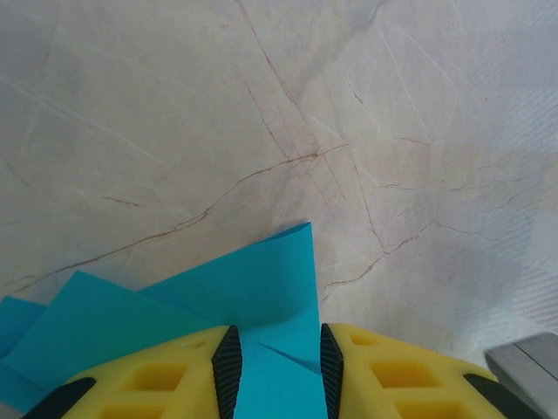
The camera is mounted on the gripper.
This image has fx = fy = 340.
The sideways correction needed to align the end effector with the teal paper seen at (98, 322) is 3.7 cm to the left.
In the gripper's camera frame, the direction toward the teal paper seen at (98, 322) is up.
